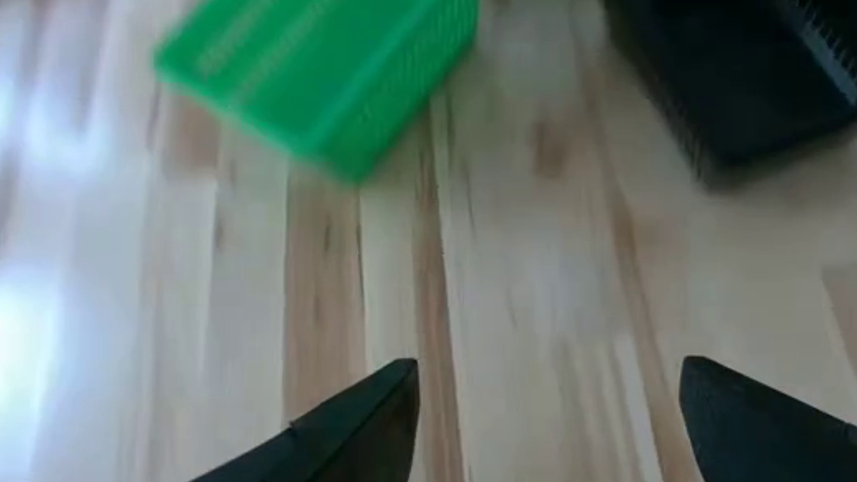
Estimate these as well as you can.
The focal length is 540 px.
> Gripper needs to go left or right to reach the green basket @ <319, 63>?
left
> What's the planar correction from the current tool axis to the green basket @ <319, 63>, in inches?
left 5.1, then up 3.0
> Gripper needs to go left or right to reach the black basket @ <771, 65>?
right
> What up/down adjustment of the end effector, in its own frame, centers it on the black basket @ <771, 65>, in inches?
up 2.9
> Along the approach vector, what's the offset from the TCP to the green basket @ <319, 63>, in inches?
10.4
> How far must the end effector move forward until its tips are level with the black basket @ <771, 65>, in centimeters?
22.7
